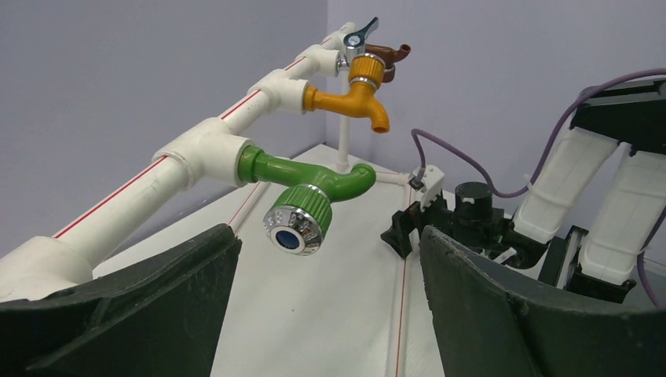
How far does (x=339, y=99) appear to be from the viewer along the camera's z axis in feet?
1.198

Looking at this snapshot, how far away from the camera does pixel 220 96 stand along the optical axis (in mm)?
760

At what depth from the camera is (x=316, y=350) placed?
526 mm

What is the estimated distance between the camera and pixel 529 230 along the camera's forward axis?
1.581 feet

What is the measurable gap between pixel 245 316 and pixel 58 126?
0.432 metres

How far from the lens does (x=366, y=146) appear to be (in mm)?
1054

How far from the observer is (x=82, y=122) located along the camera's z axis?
56.4 cm

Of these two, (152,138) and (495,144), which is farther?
(495,144)

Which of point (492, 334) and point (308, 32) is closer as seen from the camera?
point (492, 334)

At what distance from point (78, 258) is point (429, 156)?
86.7cm

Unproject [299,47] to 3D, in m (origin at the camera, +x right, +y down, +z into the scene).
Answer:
(-0.100, -0.382, 0.895)

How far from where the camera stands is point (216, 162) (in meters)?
0.241

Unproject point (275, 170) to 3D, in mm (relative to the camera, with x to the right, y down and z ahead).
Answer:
(-45, -16, 244)

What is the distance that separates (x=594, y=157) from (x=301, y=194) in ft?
1.228

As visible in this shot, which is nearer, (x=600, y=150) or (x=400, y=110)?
(x=600, y=150)

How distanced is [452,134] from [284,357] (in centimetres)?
64.5

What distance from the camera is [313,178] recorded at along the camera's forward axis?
0.233 meters
